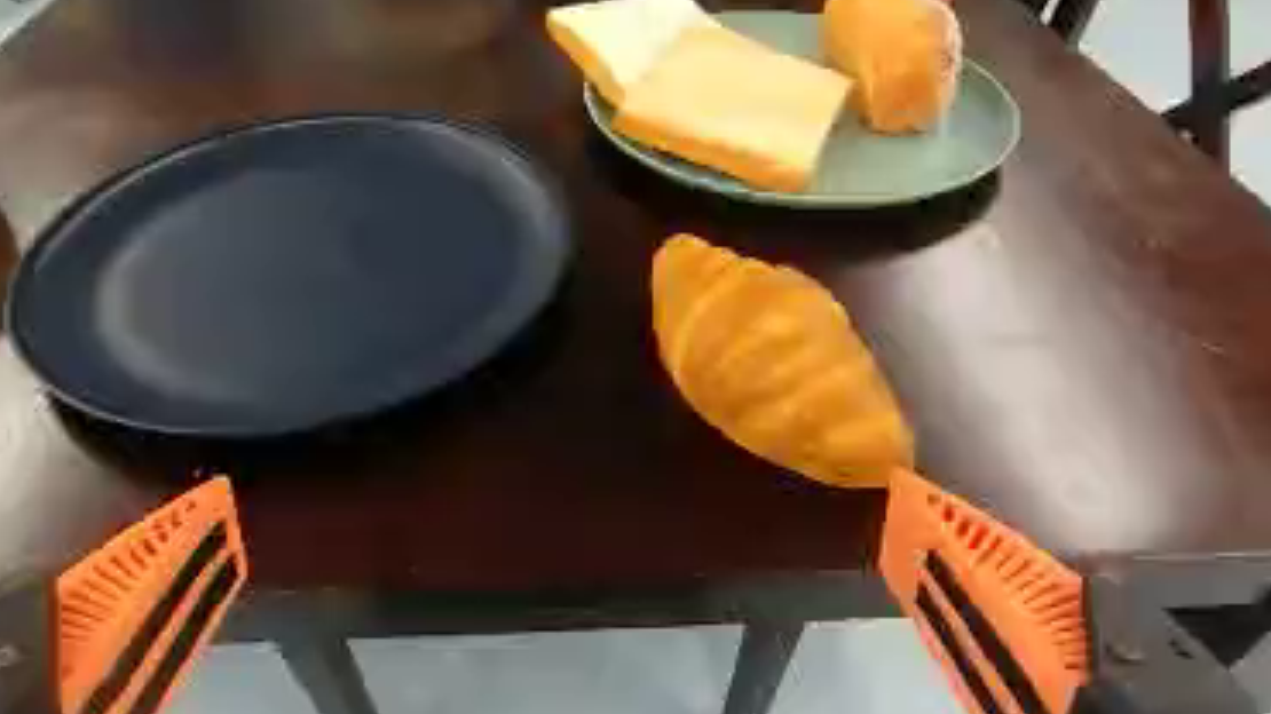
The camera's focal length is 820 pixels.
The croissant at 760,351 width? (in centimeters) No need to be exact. 7
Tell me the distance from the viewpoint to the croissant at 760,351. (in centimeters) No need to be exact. 30
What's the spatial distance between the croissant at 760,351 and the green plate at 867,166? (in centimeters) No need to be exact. 22
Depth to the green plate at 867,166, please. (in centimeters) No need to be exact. 46
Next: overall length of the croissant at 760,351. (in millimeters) 108
